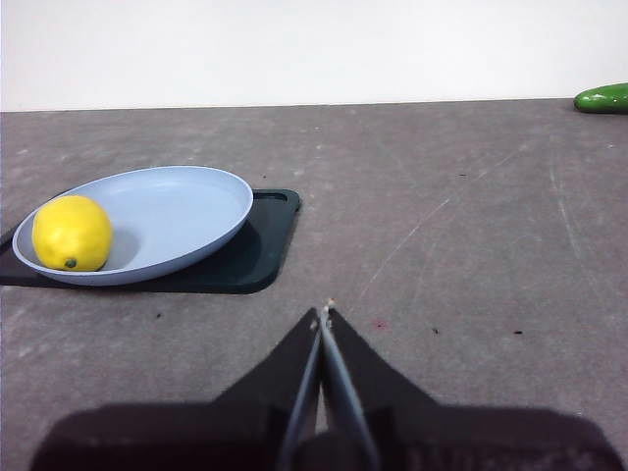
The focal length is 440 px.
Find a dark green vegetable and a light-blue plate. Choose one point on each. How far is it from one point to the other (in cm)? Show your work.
Dark green vegetable: at (601, 96), depth ≈ 63.3 cm
Light-blue plate: at (187, 210), depth ≈ 43.7 cm
Gap in the image plane ≈ 55.8 cm
Depth gap = 63.3 − 43.7 = 19.6 cm
Distance = √(gap in the image plane² + depth gap²) = √(55.8² + 19.6²) = 59.1 cm
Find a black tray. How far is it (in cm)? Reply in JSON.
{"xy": [257, 250], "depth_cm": 37.9}
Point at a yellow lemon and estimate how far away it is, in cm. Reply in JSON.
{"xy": [72, 235], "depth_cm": 32.4}
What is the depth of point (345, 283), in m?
0.346
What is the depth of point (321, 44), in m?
0.717
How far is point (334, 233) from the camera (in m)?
0.409
